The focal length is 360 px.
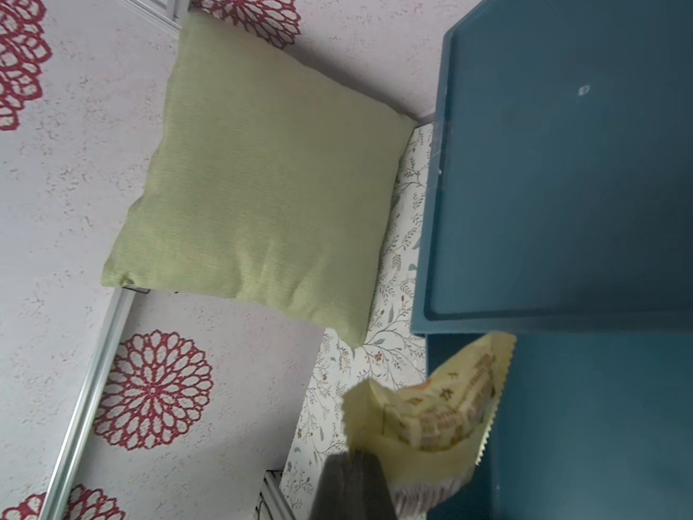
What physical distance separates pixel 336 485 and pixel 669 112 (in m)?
0.160

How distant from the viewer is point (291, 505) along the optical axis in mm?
656

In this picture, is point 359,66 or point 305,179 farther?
point 359,66

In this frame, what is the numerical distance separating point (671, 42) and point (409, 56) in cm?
49.1

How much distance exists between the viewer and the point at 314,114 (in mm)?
565

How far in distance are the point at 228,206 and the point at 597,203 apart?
0.460 meters

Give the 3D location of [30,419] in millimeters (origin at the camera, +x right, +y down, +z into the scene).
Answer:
(-510, 241, 571)

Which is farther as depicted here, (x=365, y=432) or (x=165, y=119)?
(x=165, y=119)

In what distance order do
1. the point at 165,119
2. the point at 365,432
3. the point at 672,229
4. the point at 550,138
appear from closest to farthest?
the point at 365,432
the point at 672,229
the point at 550,138
the point at 165,119

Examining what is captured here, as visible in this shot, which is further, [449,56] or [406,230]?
[406,230]

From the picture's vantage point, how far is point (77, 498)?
612mm

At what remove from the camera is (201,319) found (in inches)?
27.43

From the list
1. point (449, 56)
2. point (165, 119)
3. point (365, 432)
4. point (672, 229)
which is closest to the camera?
point (365, 432)

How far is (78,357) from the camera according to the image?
1.967ft

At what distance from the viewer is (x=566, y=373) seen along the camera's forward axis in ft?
0.633

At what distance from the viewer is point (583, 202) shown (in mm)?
144

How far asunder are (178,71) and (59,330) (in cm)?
43.2

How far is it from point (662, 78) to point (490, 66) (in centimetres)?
9.8

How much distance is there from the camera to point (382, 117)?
0.640 meters

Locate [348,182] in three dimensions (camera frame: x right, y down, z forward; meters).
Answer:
(0.004, -0.115, 0.575)

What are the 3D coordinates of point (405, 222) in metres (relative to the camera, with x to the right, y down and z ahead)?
(0.103, -0.060, 0.617)

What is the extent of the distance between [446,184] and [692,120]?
11.2 cm

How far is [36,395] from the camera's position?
0.574 m
